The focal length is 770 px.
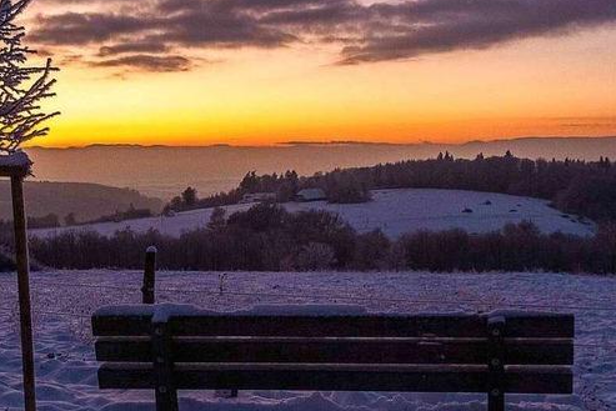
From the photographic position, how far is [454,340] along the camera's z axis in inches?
163

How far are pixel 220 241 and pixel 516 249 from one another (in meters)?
19.0

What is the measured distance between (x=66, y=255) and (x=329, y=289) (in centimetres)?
2604

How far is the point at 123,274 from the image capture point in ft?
80.7

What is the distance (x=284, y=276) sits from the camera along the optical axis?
77.6 ft

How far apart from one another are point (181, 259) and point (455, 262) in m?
16.9

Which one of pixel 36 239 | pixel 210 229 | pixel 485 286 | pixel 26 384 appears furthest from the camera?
pixel 210 229

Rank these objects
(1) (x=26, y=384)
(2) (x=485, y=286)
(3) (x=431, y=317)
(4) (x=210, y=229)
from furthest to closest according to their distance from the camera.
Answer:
1. (4) (x=210, y=229)
2. (2) (x=485, y=286)
3. (1) (x=26, y=384)
4. (3) (x=431, y=317)

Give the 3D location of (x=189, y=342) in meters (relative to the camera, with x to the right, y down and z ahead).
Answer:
(-0.67, 0.78, 4.33)

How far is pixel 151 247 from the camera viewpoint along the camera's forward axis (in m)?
8.54

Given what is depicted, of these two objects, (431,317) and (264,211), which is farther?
(264,211)

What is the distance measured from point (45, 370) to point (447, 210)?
7116 centimetres

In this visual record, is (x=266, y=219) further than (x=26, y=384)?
Yes

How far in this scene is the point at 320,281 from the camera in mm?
21150

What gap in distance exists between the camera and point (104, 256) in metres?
41.6

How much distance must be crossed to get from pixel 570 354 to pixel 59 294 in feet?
47.4

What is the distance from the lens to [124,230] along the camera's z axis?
4864 centimetres

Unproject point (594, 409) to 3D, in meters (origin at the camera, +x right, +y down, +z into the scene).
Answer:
(2.57, 1.83, 6.83)

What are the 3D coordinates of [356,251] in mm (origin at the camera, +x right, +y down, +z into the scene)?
(3095, 2939, 48698)

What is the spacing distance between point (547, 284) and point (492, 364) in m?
16.8

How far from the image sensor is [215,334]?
4265 mm

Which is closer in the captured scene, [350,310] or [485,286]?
[350,310]

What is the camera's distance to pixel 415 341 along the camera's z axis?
4.15 metres
